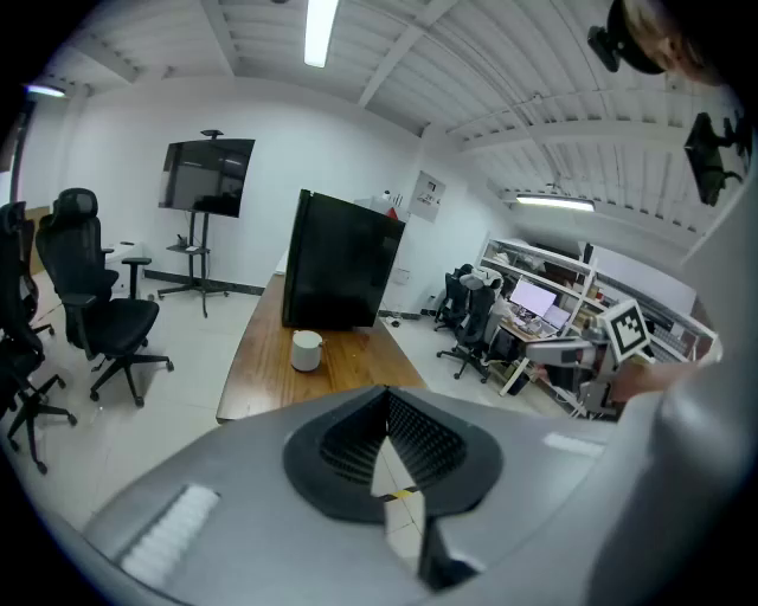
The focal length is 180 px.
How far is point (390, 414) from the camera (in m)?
0.097
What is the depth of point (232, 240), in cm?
170.5
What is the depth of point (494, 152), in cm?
186.2
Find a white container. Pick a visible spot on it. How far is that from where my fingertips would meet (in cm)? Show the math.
Where the fingertips would meet: at (393, 382), depth ~ 11.0 cm
White container: at (306, 341), depth ~ 46.0 cm
Forward = object depth - fingertip depth = 46.0 - 11.0 = 35.0 cm
Right of the fingertips ~ -21.3 cm
Down from the fingertips ~ 5.7 cm
Total distance = sqrt(forward**2 + right**2 + down**2) = sqrt(35.0**2 + (-21.3)**2 + 5.7**2) = 41.4 cm
